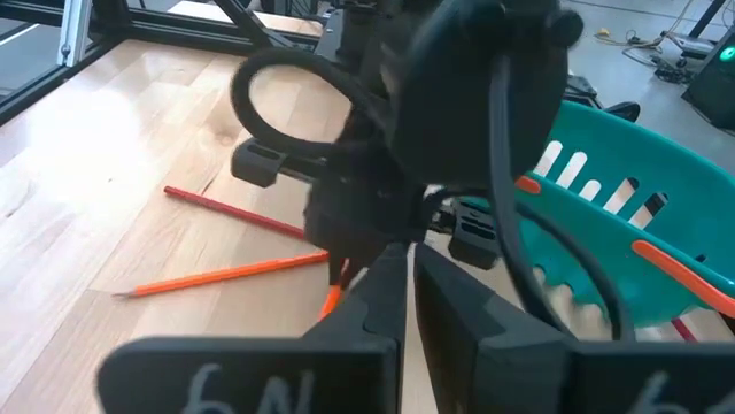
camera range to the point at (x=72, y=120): 41 centimeters.
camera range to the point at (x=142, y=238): 31 centimeters.
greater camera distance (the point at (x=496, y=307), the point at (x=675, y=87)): The point at (x=675, y=87).
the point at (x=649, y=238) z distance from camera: 24 centimeters.
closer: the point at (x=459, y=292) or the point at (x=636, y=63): The point at (x=459, y=292).
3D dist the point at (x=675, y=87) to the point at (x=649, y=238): 358 centimeters.
